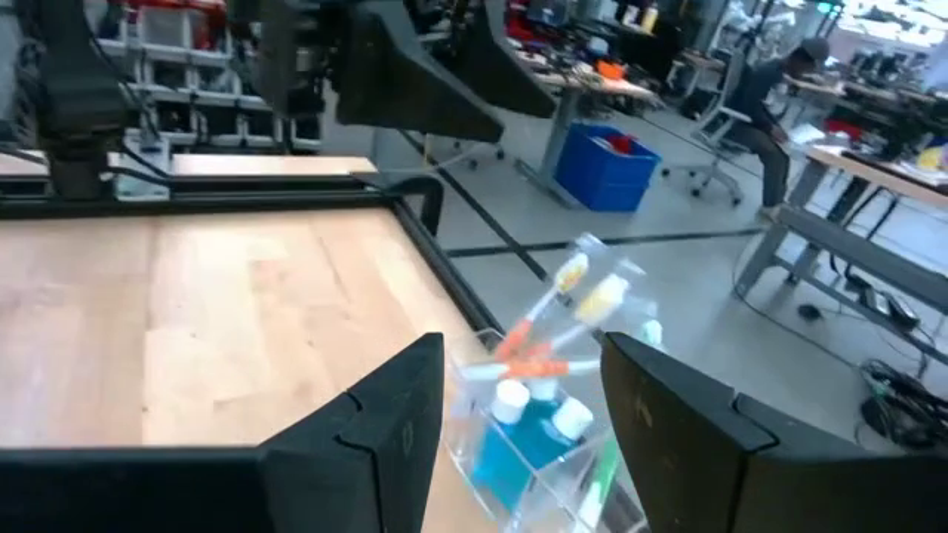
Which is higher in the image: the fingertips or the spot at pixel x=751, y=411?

the fingertips

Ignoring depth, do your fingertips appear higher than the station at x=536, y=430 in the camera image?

yes

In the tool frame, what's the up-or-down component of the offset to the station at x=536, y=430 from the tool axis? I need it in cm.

16.9 cm down

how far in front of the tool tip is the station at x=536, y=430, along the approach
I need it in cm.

18.0 cm

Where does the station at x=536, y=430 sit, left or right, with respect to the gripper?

right

